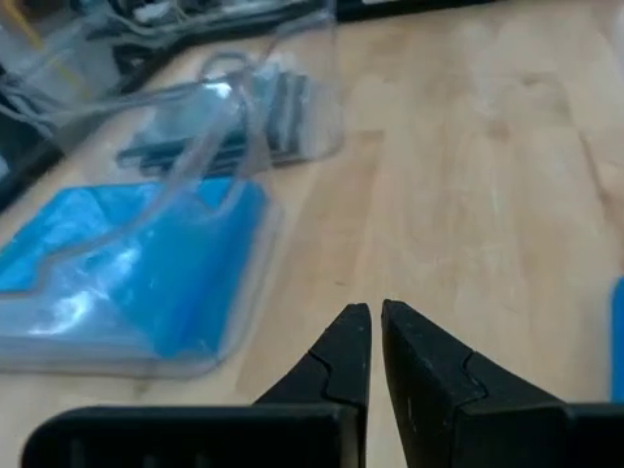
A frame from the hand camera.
**Question:** By how much does the camera's distance to point column 616, row 143 exceed its distance to point column 378, row 295?
**Answer:** Something like 1.6 inches.

**Question:** Say the depth of point column 455, row 135.
**Answer:** Looks like 12.8 inches.

**Question:** please estimate depth for point column 33, row 261
**Answer:** 11.1 inches from the camera.

**Question:** Find the depth of point column 557, row 358.
**Answer:** Maybe 7.2 inches.

**Question:** For this image, determine the depth of point column 160, row 78.
**Answer:** Estimated at 22.9 inches.

**Question:** In this picture, how far from the camera is point column 488, row 43?
**Answer:** About 17.0 inches from the camera.

